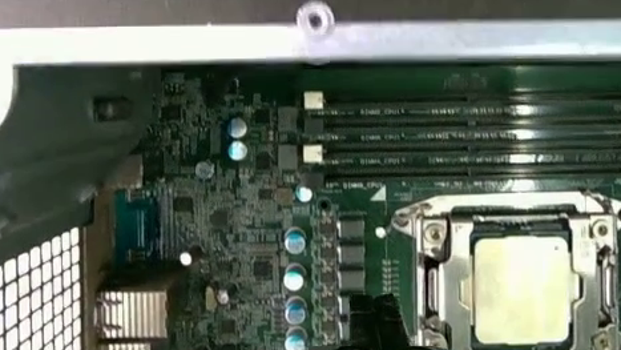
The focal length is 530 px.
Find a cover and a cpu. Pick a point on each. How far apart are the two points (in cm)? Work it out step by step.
Cover: pixel (438, 282), depth: about 21.3 cm
Cpu: pixel (519, 290), depth: about 21.1 cm
Offset in the image plane: about 3.3 cm
Depth offset = 21.3 - 21.1 = 0.2 cm
Distance = sqrt(offset in the image plane^2 + depth offset^2) = sqrt(3.3^2 + 0.2^2) = 3.3 cm
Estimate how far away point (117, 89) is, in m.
0.143
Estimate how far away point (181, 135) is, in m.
0.218
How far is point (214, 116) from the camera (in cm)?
21.9
